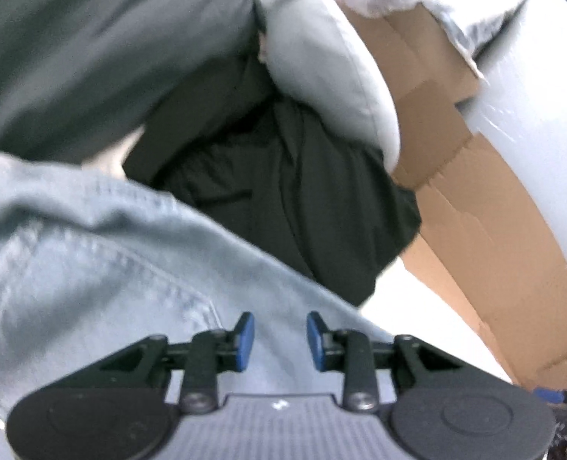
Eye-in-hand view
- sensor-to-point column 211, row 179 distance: 22.5cm.
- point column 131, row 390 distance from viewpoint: 5.6cm.
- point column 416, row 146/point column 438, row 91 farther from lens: Point column 416, row 146.
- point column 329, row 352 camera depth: 9.4cm.
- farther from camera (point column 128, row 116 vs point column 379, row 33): Point column 379, row 33.
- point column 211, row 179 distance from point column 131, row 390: 18.9cm.
